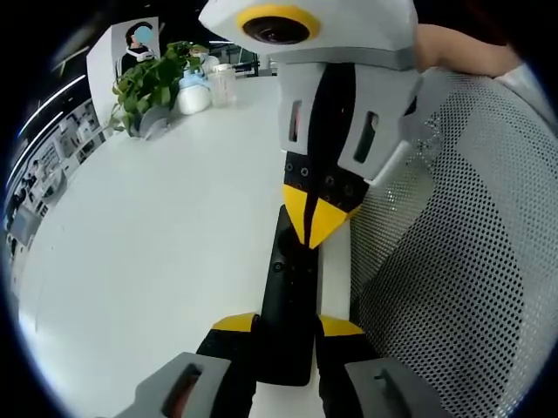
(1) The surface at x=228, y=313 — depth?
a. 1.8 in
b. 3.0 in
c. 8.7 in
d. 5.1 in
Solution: d. 5.1 in
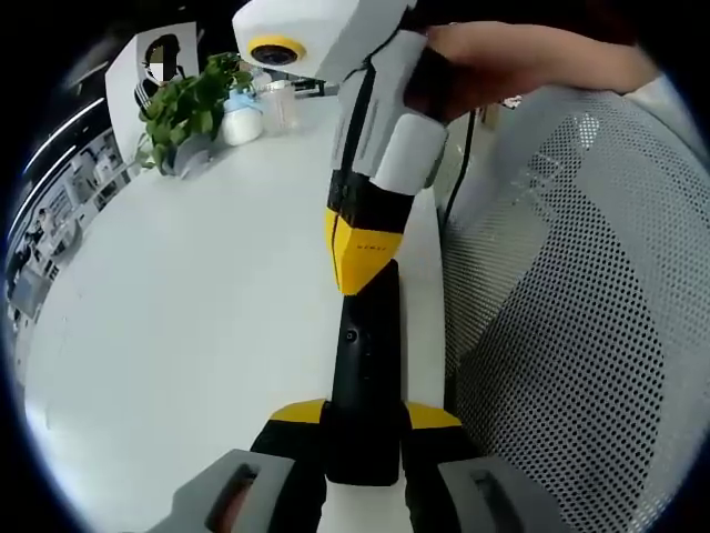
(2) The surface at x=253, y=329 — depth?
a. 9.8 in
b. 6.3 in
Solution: b. 6.3 in
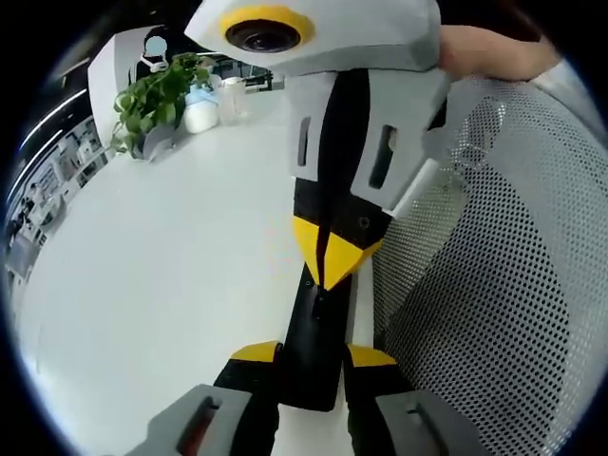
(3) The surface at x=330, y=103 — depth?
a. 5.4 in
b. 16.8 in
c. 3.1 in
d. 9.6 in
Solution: c. 3.1 in
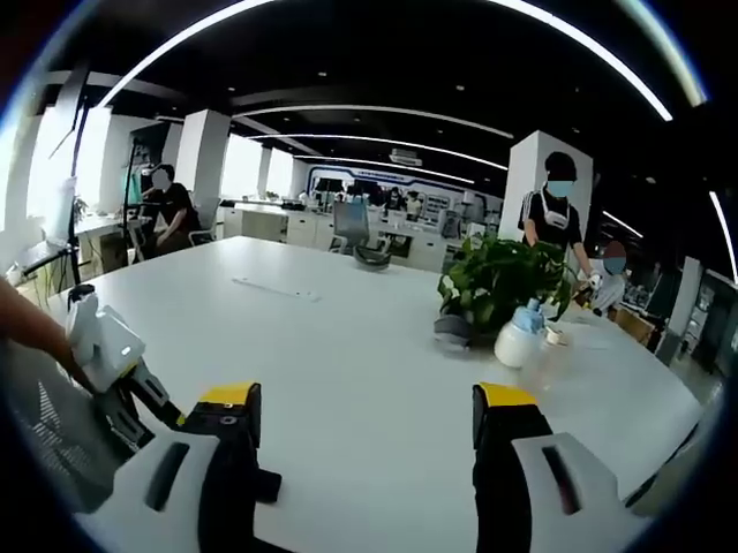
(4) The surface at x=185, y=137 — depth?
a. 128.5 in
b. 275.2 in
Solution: a. 128.5 in
